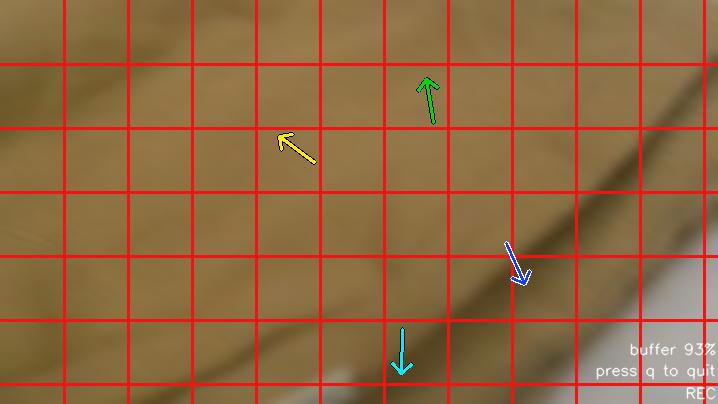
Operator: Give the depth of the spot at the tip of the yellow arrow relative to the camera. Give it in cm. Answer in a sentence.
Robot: The camera is separated from the spot at the tip of the yellow arrow by 18cm.
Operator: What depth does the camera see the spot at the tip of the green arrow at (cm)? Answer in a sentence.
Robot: The spot at the tip of the green arrow lies at roughly 18cm from the camera.
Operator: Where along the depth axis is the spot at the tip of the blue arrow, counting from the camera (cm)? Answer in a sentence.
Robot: The spot at the tip of the blue arrow has a depth from the camera of 15cm.
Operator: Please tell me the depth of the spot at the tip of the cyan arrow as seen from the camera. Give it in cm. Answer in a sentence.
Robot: In this image, the depth of the spot at the tip of the cyan arrow is roughly 15cm.
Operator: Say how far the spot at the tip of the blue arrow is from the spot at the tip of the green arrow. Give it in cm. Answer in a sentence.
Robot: The spot at the tip of the green arrow lies at a distance from the spot at the tip of the blue arrow of about 5cm.
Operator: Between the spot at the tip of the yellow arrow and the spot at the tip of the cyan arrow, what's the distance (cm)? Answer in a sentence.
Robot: Between the spot at the tip of the yellow arrow and the spot at the tip of the cyan arrow, the distance is 6cm.
